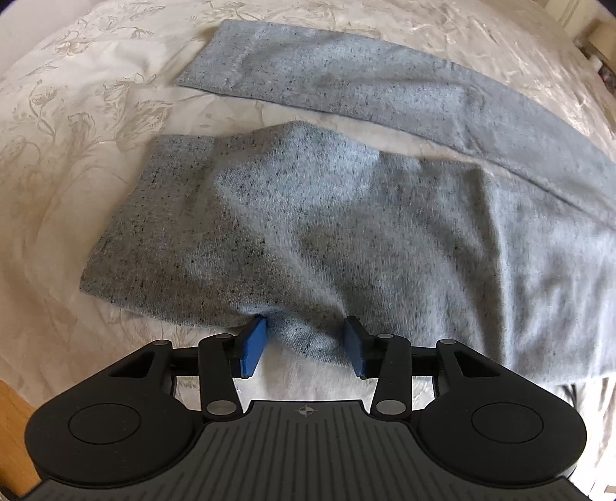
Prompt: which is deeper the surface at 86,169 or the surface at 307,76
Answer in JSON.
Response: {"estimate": "surface at 307,76"}

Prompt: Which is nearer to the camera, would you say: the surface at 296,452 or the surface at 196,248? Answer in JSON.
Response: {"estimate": "surface at 296,452"}

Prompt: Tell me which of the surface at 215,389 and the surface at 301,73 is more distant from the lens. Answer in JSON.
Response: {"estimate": "surface at 301,73"}

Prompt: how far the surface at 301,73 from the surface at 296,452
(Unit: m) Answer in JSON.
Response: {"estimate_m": 0.269}

